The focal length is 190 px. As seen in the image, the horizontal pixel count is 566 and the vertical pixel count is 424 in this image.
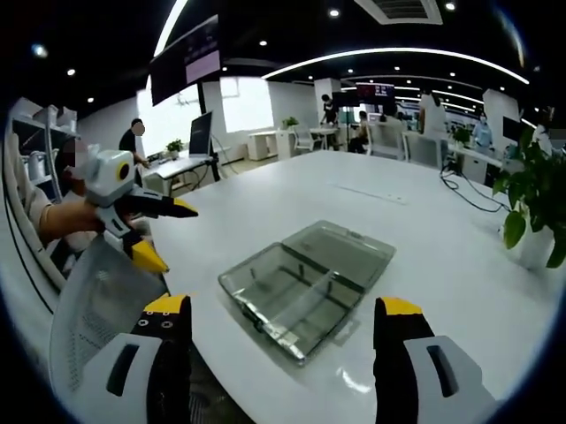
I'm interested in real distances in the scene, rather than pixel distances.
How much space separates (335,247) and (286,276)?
93 millimetres

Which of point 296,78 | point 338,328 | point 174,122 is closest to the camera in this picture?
point 338,328

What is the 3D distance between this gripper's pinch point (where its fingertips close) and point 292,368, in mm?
113

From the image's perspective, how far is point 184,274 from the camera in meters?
0.31

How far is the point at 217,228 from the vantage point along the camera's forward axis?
0.45 m

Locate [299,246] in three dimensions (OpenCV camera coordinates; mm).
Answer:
(27, 52, 311)

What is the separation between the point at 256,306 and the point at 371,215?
0.34 meters

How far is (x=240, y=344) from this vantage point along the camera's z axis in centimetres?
18.9

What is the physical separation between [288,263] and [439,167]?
68.51 inches

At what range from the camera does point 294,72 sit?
443.8 centimetres

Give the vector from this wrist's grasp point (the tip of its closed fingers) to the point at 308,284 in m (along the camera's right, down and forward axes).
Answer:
(0.033, 0.042, 0.143)

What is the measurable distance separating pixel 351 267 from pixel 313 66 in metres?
5.81

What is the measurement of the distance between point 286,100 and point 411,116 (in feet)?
13.66

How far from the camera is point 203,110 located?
856 mm

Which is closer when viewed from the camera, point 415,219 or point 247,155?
point 415,219

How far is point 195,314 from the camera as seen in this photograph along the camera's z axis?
23.1cm

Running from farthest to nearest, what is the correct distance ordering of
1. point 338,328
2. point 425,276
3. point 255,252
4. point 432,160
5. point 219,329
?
1. point 432,160
2. point 255,252
3. point 425,276
4. point 219,329
5. point 338,328

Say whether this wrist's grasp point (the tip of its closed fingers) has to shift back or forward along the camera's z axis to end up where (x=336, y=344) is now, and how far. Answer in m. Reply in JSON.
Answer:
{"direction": "forward", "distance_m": 0.053}

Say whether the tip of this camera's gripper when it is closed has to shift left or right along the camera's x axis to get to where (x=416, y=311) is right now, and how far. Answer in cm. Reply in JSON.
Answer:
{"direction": "right", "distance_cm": 7.1}

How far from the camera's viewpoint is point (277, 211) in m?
0.49

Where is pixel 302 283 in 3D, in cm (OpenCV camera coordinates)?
(3.0, 10.3, 27.1)

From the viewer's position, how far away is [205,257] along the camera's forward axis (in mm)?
351

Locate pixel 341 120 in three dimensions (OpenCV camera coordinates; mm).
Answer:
(1221, -2004, 3422)

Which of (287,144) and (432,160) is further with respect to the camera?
(287,144)

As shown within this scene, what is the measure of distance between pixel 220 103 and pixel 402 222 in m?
5.18

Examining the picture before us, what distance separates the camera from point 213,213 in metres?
0.53

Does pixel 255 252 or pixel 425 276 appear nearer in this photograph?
pixel 425 276
